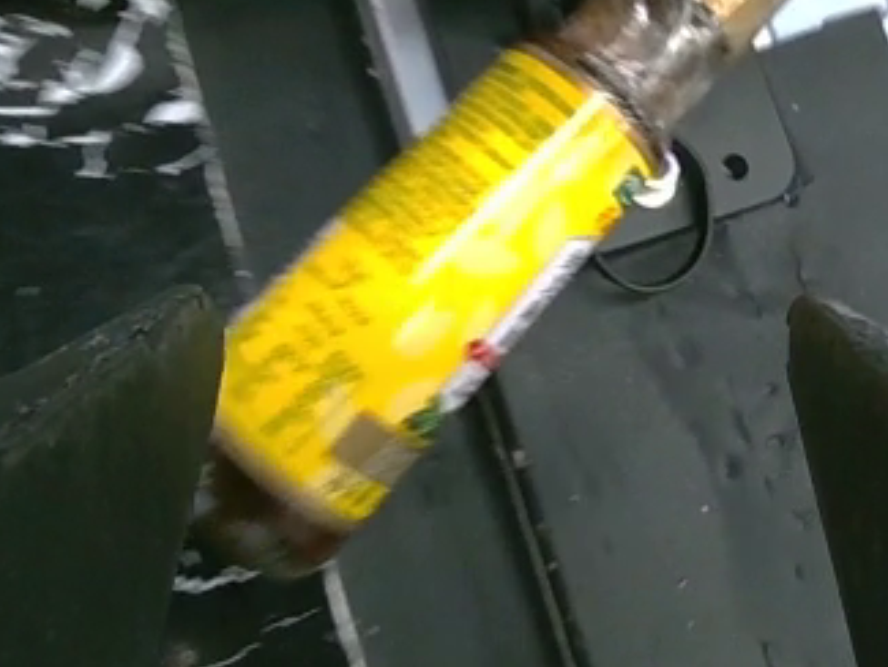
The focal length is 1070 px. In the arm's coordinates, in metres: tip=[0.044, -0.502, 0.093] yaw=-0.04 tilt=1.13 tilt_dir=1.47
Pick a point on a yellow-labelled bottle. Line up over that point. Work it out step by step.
Yellow-labelled bottle: pixel (441, 299)
Where the gripper would land: (484, 353)
Offset right in the image ~ -0.007 m
Offset up in the image ~ 0.008 m
Image right, in the arm's axes = (cos(yaw), sin(yaw)) = (cos(-0.04), sin(-0.04)) = (0.999, -0.040)
Image up, in the arm's axes = (-sin(yaw), cos(yaw)) = (0.040, 0.999)
Move = offset right * image right + offset up * image up = -0.007 * (0.999, -0.040) + 0.008 * (0.040, 0.999) = (-0.007, 0.008) m
Goal = tip + move = (0.044, -0.502) + (-0.007, 0.008) = (0.037, -0.494) m
Length of the move = sqrt((-0.007)**2 + 0.008**2) = 0.011 m
Already lined up (within 0.02 m)? 0.011 < 0.02, so yes
